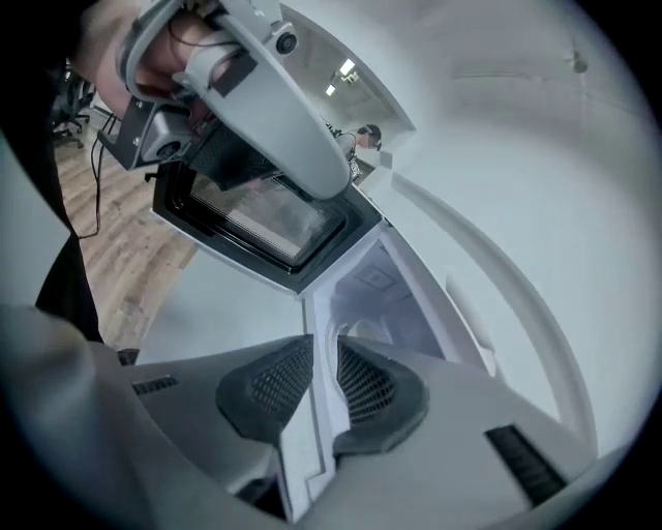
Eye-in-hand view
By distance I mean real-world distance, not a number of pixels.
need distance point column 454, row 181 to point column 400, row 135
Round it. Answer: distance from point column 454, row 181 to point column 400, row 135 is roughly 131 cm
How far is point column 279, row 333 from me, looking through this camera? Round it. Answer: Relative to the camera, point column 279, row 333 sits at a depth of 27 cm.
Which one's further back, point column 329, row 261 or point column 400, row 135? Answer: Measured from the camera, the farther of point column 329, row 261 and point column 400, row 135 is point column 400, row 135.
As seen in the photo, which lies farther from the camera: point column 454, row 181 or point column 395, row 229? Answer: Comparing point column 395, row 229 and point column 454, row 181, the more distant object is point column 454, row 181.
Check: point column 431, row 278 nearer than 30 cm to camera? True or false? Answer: True
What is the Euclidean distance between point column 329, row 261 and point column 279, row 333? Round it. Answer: Taking depth into account, point column 329, row 261 and point column 279, row 333 are 17 cm apart.
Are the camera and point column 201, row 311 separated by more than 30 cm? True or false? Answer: False
